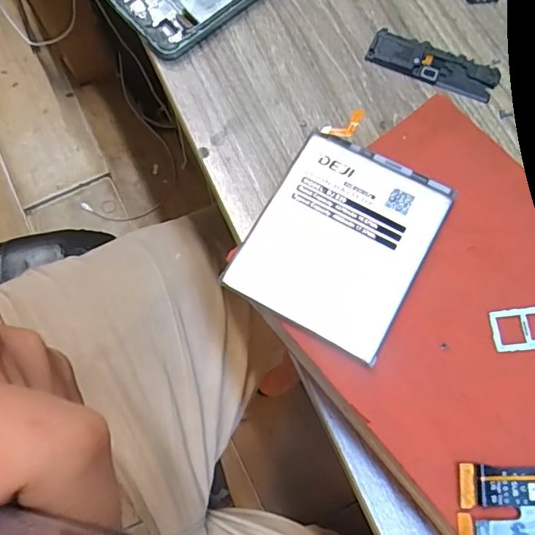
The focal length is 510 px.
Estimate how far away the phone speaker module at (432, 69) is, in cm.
25.8
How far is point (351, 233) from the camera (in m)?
0.187
